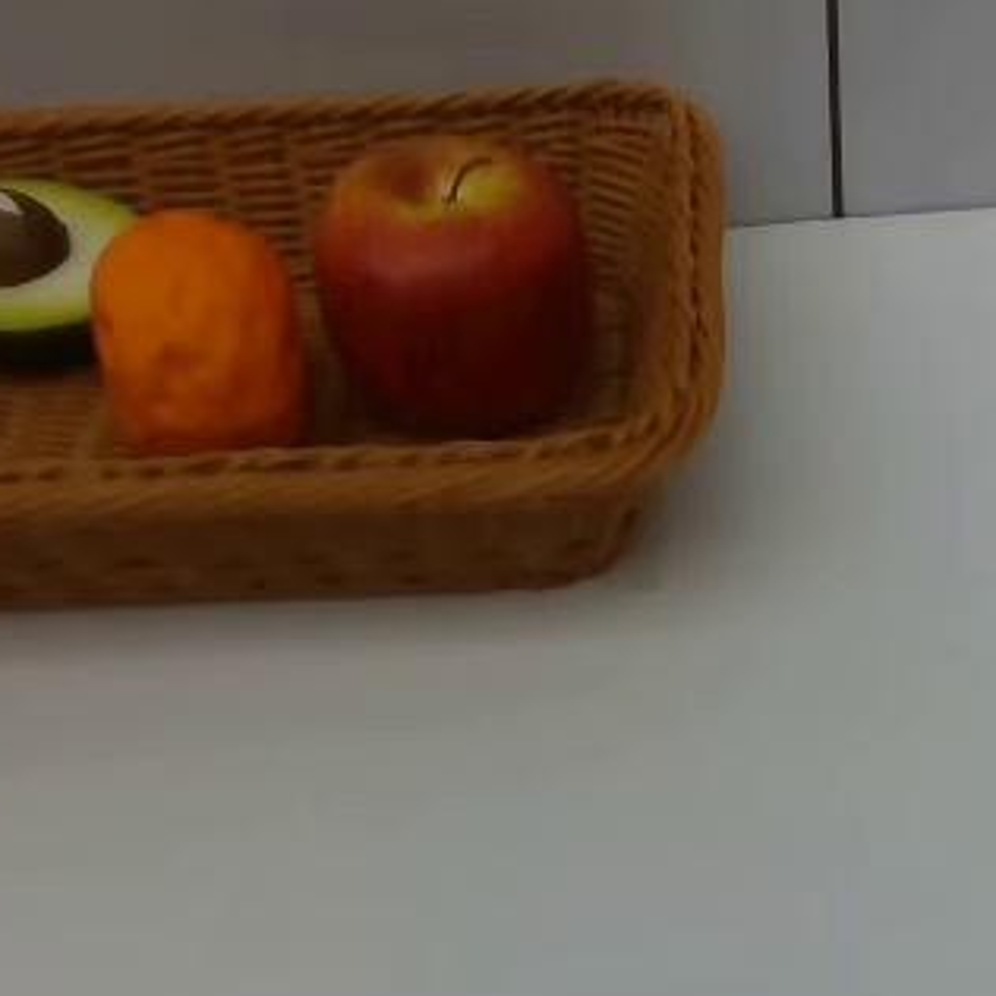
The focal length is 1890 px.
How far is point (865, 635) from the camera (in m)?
0.533
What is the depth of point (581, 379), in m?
0.602
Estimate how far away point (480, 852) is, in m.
0.485
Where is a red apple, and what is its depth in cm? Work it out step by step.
Position in the image: (449, 250)
Opposite edges: (319, 285), (590, 285)
Span in the image = 590 - 319 = 271 px
True span ~ 7.8 cm
Distance from the camera = focal length * true span / span in the image = 1890 * 7.8 / 271 = 54.4 cm
